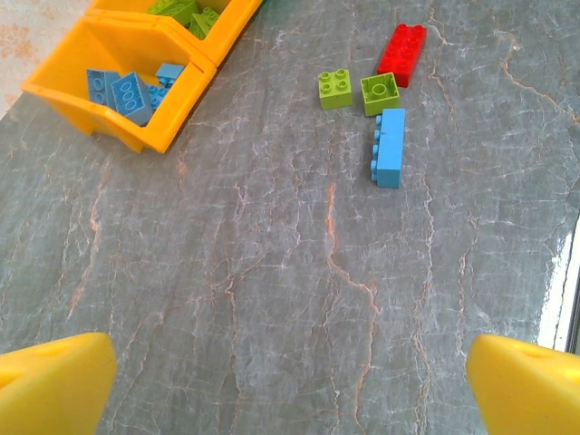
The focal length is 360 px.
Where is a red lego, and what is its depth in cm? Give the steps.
Position in the image: (403, 50)
Endpoints: (387, 47), (417, 59)
Span in pixels = √((417 - 387)² + (59 - 47)²) = 32 px
Actual span ≈ 3.3 cm
Distance from the camera = focal length × actual span / span in pixels = 360 × 3.3 / 32 = 37.1 cm
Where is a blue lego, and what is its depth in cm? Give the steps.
Position in the image: (390, 138)
Endpoints: (384, 186), (392, 109)
Span in pixels = √((392 - 384)² + (186 - 109)²) = 77 px
Actual span ≈ 6.9 cm
Distance from the camera = focal length × actual span / span in pixels = 360 × 6.9 / 77 = 32.3 cm
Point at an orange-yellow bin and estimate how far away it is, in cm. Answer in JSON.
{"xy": [101, 43], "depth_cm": 44.5}
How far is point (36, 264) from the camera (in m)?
0.39
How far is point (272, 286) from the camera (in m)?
0.31
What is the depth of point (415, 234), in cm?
29.6
